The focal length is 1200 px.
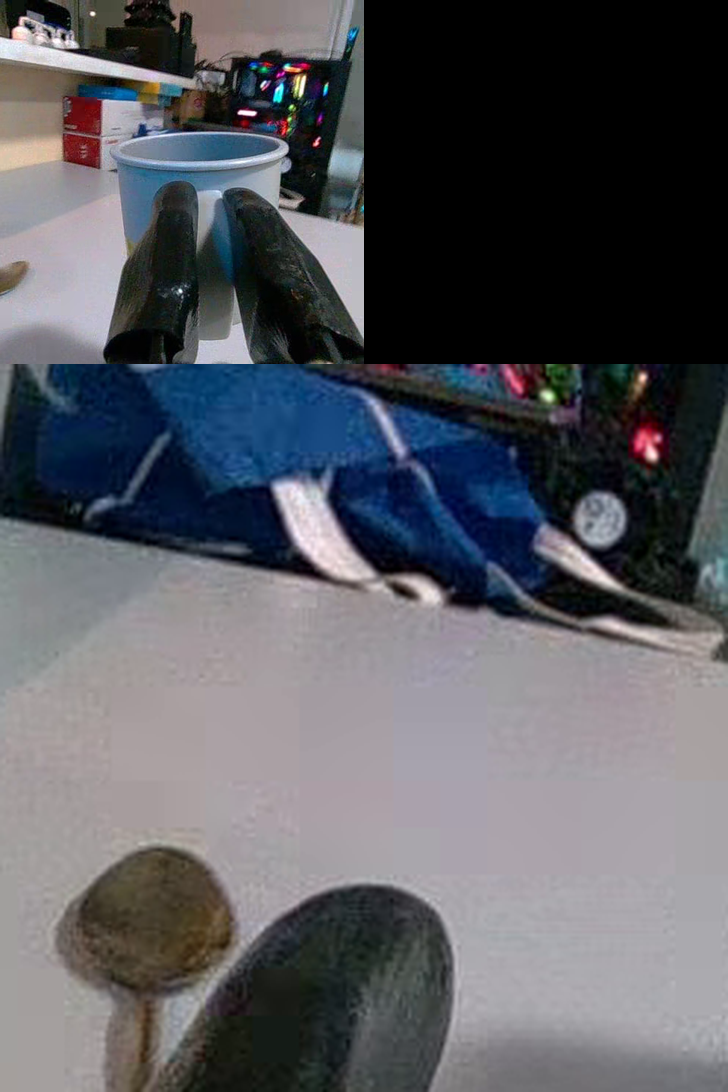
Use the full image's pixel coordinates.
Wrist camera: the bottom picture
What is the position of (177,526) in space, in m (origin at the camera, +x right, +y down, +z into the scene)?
(-0.124, -0.134, 0.841)

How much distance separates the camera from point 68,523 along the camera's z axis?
876 mm

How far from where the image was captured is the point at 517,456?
98.6 cm

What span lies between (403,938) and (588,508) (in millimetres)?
929

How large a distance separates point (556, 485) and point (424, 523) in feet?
0.539

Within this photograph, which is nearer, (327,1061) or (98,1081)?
(327,1061)

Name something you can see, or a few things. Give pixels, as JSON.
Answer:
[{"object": "spoon", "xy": [147, 926]}]

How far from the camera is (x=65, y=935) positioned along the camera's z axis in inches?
11.62

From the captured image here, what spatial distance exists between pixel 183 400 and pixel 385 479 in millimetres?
146

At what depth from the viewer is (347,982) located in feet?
0.263

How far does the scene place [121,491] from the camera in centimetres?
84.7

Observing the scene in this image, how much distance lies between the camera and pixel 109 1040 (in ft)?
0.838

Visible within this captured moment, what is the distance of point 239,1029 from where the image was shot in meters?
0.074

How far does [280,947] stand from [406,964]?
1.1 cm

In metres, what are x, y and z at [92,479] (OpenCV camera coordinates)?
(-0.182, -0.167, 0.853)

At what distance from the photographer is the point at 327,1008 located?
0.249ft

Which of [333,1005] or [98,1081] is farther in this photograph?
[98,1081]
